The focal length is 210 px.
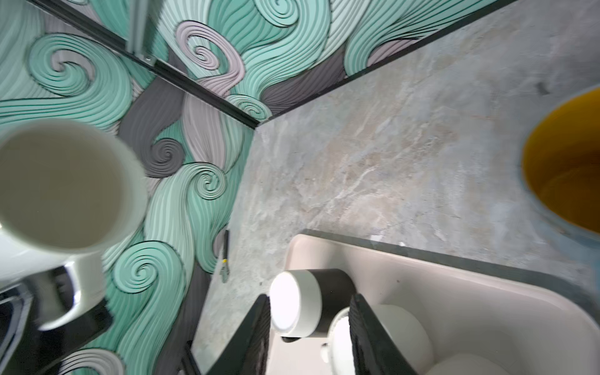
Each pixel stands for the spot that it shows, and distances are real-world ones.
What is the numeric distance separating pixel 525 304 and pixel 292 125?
0.544 m

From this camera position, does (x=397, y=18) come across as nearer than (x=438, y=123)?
No

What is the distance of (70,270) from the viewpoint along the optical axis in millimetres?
137

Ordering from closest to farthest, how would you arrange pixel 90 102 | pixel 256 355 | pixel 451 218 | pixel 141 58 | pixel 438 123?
pixel 256 355, pixel 451 218, pixel 438 123, pixel 90 102, pixel 141 58

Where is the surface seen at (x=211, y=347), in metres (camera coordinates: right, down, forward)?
(-0.258, 0.405, 0.560)

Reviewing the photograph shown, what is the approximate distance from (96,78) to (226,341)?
71.9cm

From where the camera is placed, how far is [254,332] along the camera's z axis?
0.070 m

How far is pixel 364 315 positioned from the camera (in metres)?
0.078

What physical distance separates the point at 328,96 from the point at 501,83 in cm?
33.1

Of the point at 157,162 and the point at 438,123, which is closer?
the point at 438,123

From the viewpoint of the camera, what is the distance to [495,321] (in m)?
0.197

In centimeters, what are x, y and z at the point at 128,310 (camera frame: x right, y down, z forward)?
(-50.0, 32.7, 58.6)

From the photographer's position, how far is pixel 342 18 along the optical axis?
397mm

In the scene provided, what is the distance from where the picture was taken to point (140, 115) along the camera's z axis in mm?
617

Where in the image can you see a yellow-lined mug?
(568, 162)

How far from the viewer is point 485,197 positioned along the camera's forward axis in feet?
0.769

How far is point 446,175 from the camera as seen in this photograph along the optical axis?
0.270 meters

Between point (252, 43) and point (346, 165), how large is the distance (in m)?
0.361
